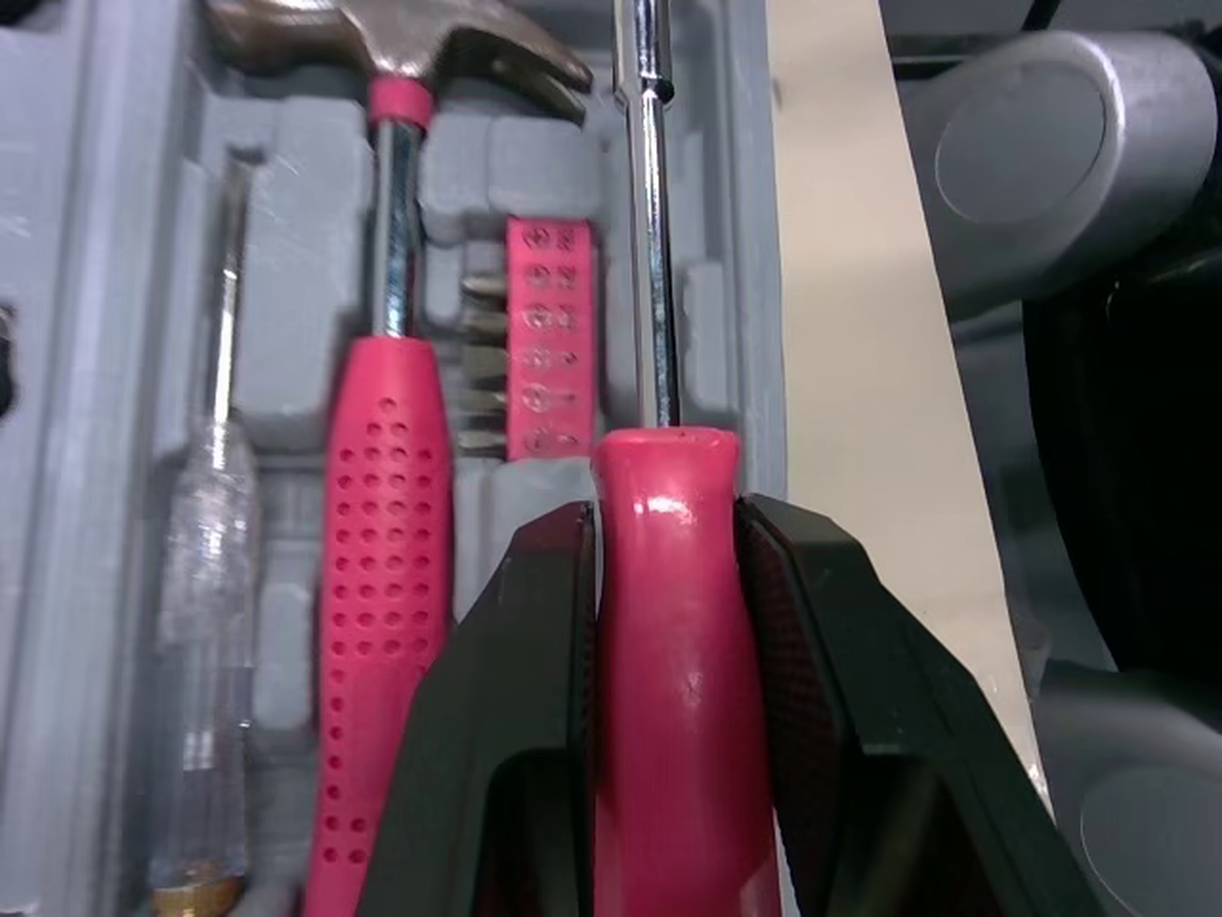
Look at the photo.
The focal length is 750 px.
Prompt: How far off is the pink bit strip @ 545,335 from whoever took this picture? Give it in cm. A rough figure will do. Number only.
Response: 14

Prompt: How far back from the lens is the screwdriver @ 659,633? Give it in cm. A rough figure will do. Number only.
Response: 8

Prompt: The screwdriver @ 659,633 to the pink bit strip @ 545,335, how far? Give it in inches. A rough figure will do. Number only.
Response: 3

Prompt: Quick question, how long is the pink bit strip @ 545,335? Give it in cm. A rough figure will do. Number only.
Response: 5

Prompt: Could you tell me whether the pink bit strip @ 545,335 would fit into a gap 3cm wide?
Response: Yes.

